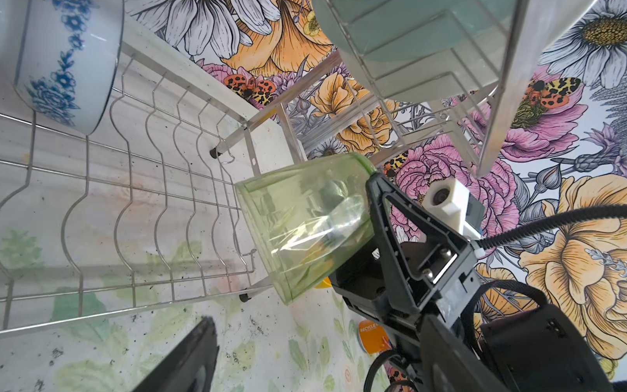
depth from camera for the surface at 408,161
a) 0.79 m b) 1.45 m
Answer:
a
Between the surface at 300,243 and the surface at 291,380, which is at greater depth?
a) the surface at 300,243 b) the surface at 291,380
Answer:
b
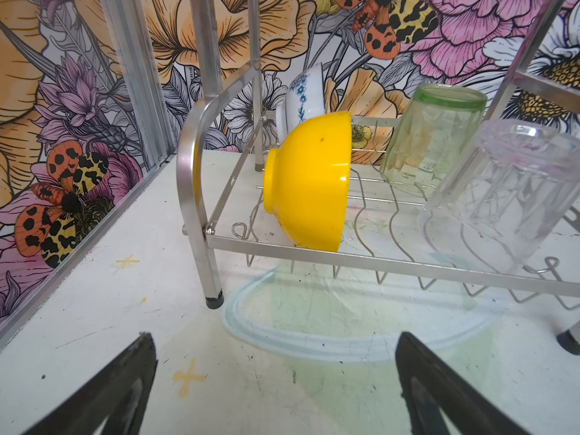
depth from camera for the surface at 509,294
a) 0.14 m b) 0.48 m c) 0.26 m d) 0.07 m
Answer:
c
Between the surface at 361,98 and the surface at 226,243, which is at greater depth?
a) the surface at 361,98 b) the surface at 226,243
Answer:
a
